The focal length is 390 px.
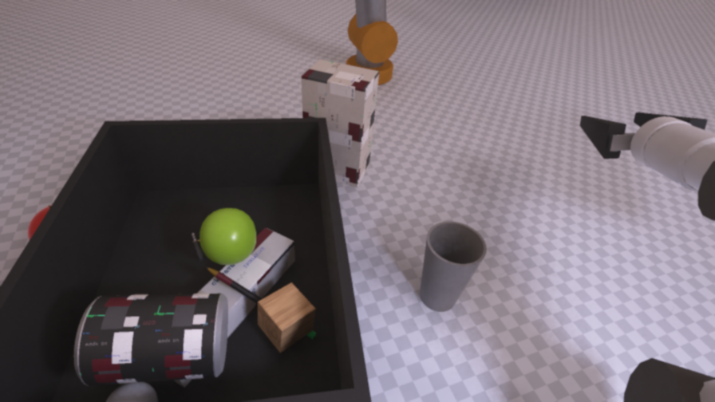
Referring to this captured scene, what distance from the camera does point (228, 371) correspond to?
16.01 inches

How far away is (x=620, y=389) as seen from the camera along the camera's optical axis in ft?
1.386

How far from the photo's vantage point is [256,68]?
0.954 metres

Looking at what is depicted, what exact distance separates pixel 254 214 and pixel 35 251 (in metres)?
0.263

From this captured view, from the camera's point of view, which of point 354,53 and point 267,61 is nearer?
point 267,61

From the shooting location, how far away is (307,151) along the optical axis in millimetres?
595

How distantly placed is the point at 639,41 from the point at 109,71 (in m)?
1.588

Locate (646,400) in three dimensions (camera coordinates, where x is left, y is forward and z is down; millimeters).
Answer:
(-198, 266, 136)

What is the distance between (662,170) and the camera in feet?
1.397

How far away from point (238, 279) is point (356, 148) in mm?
264

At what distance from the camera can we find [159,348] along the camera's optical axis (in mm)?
318

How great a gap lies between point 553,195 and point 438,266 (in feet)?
1.169

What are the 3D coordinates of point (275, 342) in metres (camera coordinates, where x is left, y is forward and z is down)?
(0.085, 0.406, 0.148)

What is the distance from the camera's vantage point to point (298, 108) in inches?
32.43

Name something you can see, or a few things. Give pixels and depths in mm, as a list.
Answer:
- can [152, 338]: 318 mm
- box [343, 113]: 563 mm
- cup [446, 273]: 419 mm
- cube [286, 317]: 393 mm

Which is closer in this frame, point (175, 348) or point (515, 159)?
point (175, 348)

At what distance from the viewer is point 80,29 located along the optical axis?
3.489 feet

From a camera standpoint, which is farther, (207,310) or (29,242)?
(29,242)
